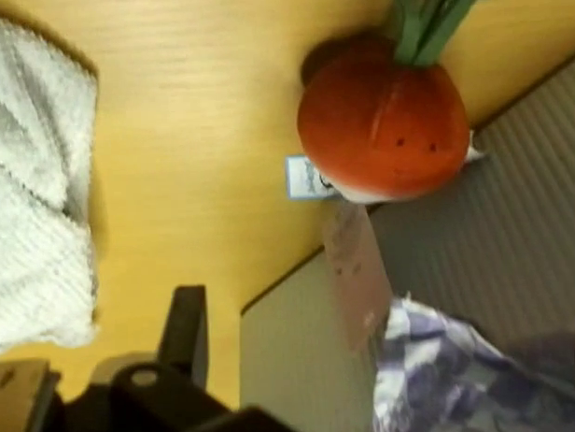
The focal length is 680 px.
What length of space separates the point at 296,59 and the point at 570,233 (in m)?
0.153

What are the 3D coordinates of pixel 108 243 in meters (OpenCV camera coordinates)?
(-0.111, 0.017, 0.422)

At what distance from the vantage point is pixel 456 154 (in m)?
0.302

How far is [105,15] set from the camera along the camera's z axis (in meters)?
0.321

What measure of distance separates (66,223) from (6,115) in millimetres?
61

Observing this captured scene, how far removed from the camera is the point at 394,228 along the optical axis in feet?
1.252

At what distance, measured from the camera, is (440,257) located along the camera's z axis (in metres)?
0.344

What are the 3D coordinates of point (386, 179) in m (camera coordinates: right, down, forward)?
(0.043, -0.016, 0.300)

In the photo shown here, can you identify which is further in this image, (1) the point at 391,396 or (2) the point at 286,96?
(2) the point at 286,96

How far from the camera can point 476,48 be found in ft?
1.125

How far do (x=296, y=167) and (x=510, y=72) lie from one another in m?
0.124

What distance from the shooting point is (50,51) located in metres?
0.319

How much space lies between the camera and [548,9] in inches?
13.00

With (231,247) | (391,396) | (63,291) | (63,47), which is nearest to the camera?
(391,396)

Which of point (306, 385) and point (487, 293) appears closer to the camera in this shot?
point (487, 293)

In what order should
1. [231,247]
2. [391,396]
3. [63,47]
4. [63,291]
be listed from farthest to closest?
[231,247] → [63,291] → [63,47] → [391,396]

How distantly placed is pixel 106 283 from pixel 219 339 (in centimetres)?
9.8

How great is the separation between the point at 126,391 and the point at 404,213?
29.0 cm

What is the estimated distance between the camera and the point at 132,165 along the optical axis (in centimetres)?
38.3

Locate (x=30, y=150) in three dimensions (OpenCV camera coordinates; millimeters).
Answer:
(-123, -31, 328)

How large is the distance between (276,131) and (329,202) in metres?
0.062

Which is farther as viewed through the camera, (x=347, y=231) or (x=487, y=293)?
(x=347, y=231)

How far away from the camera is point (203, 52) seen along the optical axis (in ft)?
1.110
